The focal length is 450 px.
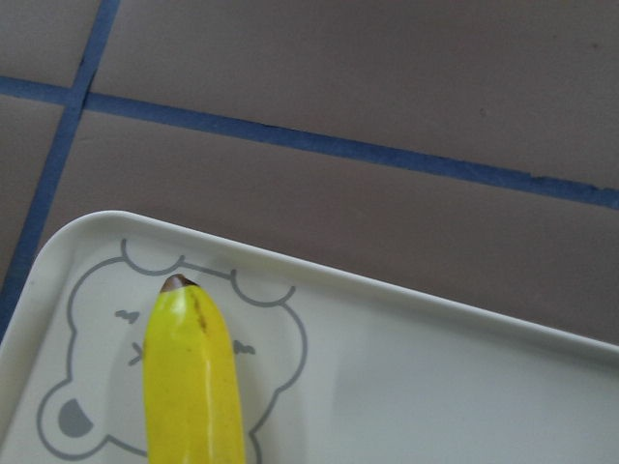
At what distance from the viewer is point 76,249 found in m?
0.21

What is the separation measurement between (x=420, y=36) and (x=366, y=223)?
0.11 meters

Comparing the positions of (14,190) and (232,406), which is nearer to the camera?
(232,406)

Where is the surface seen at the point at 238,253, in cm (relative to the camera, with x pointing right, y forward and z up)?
(-3.3, 20.9, -0.9)

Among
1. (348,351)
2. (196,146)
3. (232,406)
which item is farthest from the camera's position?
(196,146)

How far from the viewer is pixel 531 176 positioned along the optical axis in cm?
22.3

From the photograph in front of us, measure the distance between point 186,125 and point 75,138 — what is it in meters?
0.06

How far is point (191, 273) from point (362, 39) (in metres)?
0.15

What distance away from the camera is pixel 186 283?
0.627 ft

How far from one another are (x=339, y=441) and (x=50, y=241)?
15.8cm

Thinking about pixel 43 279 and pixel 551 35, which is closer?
pixel 43 279

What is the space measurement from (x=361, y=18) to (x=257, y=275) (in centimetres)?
14.7

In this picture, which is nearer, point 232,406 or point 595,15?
point 232,406

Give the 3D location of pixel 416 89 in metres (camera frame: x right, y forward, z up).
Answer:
(0.055, 0.232, 0.075)

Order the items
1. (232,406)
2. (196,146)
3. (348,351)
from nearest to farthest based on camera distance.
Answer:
(232,406)
(348,351)
(196,146)

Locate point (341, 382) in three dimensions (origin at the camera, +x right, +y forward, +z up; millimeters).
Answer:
(14, 202, -67)

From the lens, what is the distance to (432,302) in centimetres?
20.2

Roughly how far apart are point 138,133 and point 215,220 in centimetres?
6.1

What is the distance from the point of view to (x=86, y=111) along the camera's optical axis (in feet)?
0.76

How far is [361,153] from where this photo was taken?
0.741 ft

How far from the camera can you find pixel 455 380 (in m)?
0.20

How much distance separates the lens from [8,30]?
24.2 cm

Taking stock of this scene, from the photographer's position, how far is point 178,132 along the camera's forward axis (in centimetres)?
22.9
